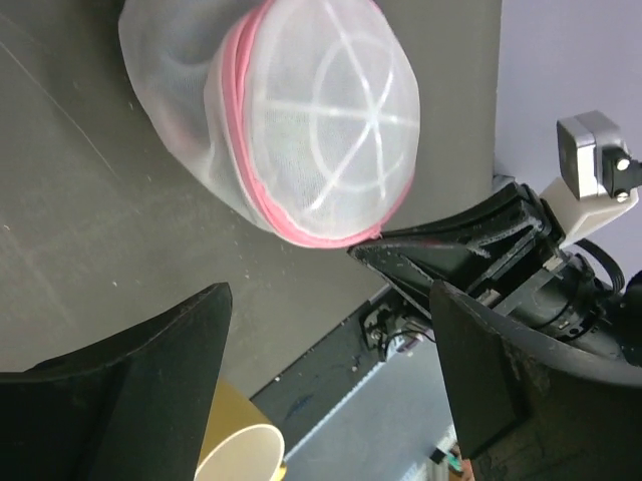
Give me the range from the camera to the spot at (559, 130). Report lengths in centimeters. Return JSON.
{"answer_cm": 22.9}
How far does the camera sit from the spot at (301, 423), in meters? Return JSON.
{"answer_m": 0.474}
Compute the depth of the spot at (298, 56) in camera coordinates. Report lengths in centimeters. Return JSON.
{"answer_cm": 19.1}
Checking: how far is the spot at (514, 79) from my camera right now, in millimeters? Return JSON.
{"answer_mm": 591}
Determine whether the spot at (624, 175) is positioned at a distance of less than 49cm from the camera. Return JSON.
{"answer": true}
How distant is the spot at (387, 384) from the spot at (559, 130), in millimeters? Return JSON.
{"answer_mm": 470}
